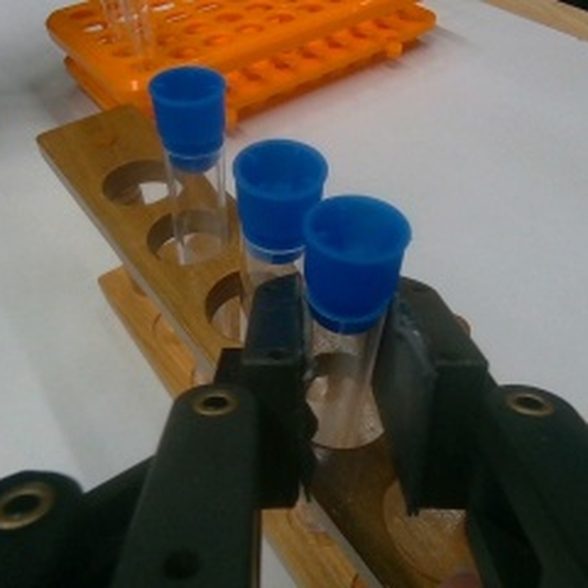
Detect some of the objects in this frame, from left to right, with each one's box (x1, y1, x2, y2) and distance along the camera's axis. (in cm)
1. orange test tube rack: [47, 0, 436, 125]; 30.7 cm
2. clear glass test tube: [167, 149, 230, 265]; 12.4 cm
3. clear glass test tube: [306, 318, 382, 448]; 10.3 cm

